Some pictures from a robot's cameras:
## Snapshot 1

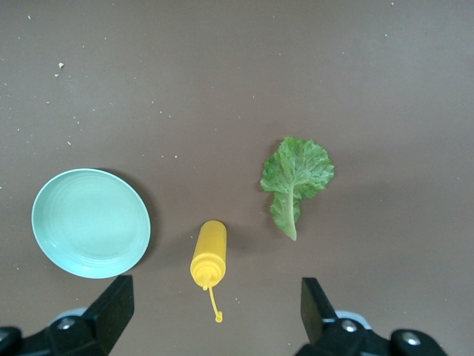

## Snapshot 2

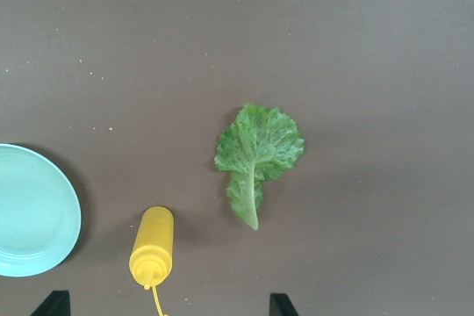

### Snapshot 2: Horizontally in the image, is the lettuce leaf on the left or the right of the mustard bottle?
right

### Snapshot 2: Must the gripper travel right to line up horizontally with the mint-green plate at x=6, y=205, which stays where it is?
no

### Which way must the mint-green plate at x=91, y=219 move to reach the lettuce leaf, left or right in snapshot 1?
right

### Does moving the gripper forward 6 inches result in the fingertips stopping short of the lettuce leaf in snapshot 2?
yes

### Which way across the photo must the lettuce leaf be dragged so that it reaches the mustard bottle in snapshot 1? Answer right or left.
left

